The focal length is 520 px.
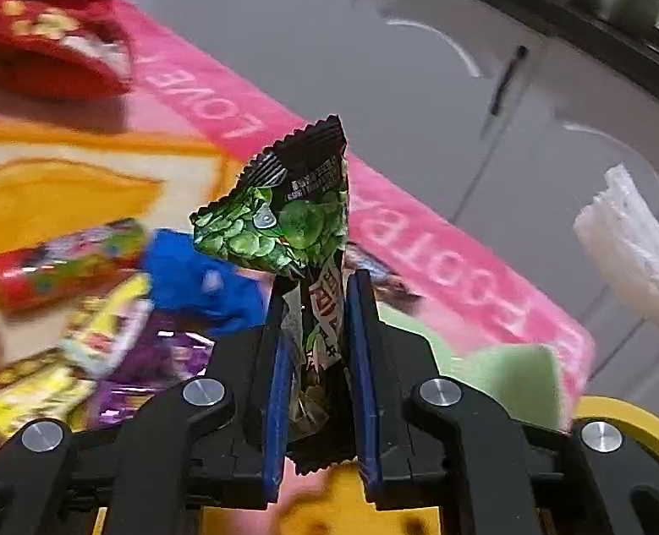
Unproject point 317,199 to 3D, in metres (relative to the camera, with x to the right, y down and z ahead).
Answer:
(-0.003, -0.015, 0.119)

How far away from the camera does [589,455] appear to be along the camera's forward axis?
0.065 meters

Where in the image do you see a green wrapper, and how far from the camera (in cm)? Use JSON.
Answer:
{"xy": [291, 226], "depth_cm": 11.7}

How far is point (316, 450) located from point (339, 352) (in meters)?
0.026

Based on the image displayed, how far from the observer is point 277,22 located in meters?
1.090

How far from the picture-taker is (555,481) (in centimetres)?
6.9

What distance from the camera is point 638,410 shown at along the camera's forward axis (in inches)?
16.10

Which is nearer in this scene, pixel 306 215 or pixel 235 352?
pixel 235 352

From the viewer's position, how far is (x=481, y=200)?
2.965 ft

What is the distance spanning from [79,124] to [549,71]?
2.271 ft

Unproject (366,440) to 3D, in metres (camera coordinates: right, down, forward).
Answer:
(0.006, 0.026, 0.075)

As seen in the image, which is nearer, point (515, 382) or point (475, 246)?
point (515, 382)

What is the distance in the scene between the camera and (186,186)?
1.192 feet

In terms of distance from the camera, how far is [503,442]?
0.069m

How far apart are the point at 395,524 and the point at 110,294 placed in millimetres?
177

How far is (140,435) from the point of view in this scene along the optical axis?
7.0 cm

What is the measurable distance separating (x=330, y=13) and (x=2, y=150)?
0.840 meters

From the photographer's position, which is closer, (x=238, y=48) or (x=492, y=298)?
(x=492, y=298)
